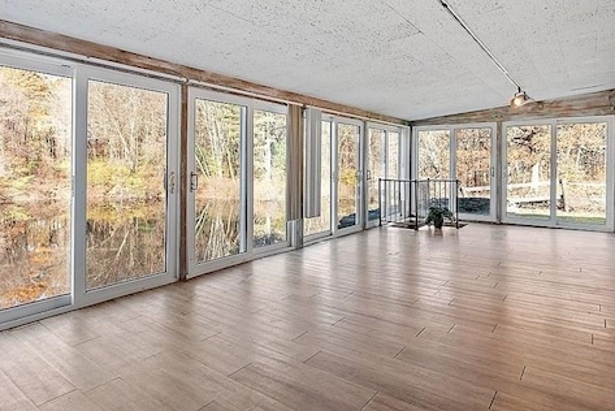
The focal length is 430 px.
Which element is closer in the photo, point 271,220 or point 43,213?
point 43,213

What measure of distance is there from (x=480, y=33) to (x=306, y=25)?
157 cm

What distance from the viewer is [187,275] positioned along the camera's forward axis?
168 inches

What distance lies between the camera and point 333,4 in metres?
2.91

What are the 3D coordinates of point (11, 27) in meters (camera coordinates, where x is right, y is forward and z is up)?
(-1.97, 2.89, 1.18)

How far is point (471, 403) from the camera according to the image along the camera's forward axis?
204cm

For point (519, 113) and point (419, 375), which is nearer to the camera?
point (419, 375)

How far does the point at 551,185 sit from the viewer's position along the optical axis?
23.8ft

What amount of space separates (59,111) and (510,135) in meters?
7.09

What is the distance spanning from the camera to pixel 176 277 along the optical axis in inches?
165

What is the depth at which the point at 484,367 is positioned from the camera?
2374 millimetres

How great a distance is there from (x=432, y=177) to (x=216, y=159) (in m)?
5.14

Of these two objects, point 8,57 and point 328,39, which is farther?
point 328,39

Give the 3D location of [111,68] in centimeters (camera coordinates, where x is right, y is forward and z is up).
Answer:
(-159, 351, 112)

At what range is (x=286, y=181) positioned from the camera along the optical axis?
5441 millimetres

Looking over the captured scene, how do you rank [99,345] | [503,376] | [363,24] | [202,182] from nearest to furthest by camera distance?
1. [503,376]
2. [99,345]
3. [363,24]
4. [202,182]

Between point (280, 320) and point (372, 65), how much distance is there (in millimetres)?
2795

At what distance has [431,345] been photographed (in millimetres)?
2660

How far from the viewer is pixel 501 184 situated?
782 cm

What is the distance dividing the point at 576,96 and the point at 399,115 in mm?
2904

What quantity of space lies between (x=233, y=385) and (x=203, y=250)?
2.37 meters

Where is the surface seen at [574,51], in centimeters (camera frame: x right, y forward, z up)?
(275, 428, 159)

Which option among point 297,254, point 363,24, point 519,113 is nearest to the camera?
point 363,24
